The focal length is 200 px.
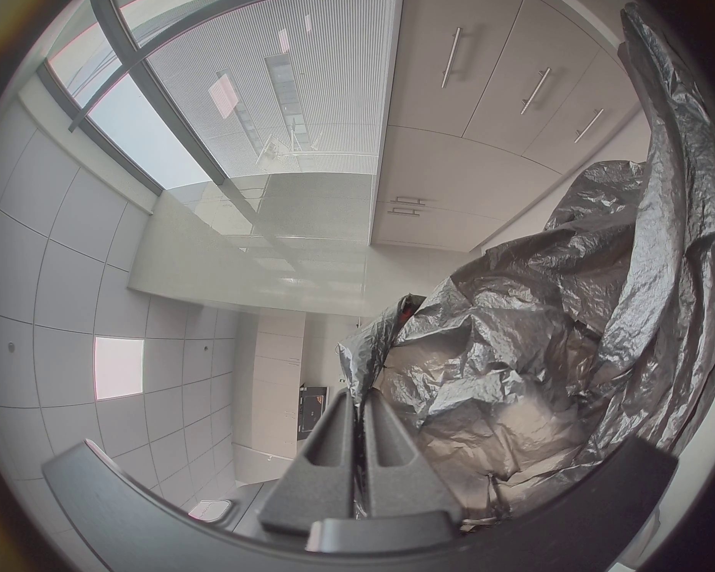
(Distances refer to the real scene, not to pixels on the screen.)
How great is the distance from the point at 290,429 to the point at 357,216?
274.6cm

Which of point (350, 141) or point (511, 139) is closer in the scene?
point (511, 139)

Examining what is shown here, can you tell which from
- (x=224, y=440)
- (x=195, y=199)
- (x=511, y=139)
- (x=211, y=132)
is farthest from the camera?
(x=224, y=440)

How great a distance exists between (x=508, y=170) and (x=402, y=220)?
0.521m

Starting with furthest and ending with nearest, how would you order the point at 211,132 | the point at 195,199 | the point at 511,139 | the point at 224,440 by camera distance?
the point at 224,440 > the point at 195,199 > the point at 211,132 > the point at 511,139

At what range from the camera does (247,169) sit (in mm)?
1274

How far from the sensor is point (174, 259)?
1.161 m

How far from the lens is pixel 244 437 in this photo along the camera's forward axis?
7.500ft

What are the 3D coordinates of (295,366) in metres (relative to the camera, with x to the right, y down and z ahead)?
(-0.827, 1.070, 2.469)

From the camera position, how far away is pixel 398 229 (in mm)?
1037

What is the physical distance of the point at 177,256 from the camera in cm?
116.8

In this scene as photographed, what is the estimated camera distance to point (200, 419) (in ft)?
5.760

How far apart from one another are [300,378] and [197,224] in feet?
7.037

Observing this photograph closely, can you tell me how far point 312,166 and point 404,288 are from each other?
107.0 cm

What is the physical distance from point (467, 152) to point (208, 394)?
3.290 metres

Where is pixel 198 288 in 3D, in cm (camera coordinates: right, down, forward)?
(-107.4, 1.3, 111.8)

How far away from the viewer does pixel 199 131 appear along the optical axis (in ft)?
2.824

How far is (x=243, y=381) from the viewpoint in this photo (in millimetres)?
2520

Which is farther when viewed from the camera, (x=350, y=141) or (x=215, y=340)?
(x=215, y=340)

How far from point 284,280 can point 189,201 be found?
1.224 metres

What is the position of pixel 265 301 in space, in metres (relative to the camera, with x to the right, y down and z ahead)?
(-0.544, 0.093, 1.101)

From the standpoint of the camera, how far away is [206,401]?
75.81 inches
